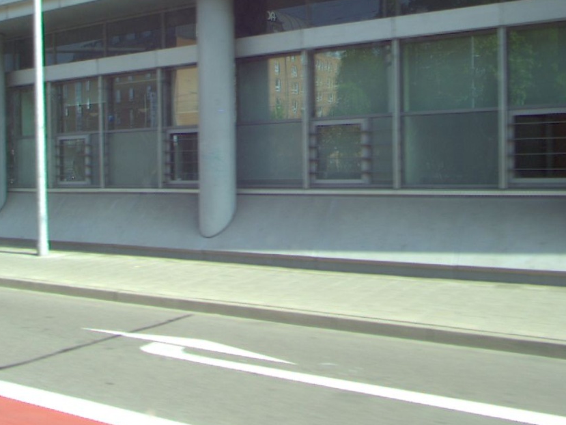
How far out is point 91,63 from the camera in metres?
12.9

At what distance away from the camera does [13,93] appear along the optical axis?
14493 mm

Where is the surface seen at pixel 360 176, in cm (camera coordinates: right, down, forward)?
(122, -56, 1072)

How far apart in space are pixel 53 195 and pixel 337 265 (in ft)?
22.5

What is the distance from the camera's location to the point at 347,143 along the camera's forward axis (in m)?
10.7

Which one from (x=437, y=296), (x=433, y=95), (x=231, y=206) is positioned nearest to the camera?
(x=437, y=296)

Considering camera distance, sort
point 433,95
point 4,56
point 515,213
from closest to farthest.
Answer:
point 515,213 < point 433,95 < point 4,56

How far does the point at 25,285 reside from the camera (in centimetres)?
922

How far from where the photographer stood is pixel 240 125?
452 inches

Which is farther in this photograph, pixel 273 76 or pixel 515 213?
pixel 273 76

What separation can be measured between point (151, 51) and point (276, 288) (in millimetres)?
6052

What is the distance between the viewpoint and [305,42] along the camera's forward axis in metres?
10.5

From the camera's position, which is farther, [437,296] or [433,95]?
[433,95]

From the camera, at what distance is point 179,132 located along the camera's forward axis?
12128 mm

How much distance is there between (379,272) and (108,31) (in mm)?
7281

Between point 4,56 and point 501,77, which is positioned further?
point 4,56

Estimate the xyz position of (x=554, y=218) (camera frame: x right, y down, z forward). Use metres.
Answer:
(3.45, 0.06, 8.78)

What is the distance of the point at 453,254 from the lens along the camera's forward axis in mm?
8944

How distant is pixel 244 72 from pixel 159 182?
2.48 metres

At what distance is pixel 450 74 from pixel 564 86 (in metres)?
1.56

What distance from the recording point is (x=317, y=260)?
9.81 metres

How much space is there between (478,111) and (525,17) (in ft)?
4.40

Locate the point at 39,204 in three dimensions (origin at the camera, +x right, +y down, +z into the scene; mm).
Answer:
(-5025, -155, 13604)
